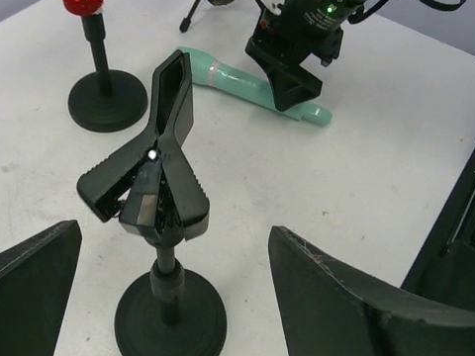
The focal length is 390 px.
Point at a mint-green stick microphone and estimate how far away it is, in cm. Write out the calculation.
Location: (212, 73)
Endpoints: (246, 100), (257, 77)
Size in the image = sqrt((257 - 246)^2 + (100 - 77)^2) = 25 px
True size: about 3.4 cm
Distance = focal length * true size / size in the image = 390 * 3.4 / 25 = 53.0 cm
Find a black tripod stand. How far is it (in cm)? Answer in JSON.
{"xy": [170, 320], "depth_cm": 35.6}
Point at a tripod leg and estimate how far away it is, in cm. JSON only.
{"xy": [185, 22], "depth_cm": 62.2}
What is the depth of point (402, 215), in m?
0.456
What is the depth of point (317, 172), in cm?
48.6
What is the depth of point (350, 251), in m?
0.429
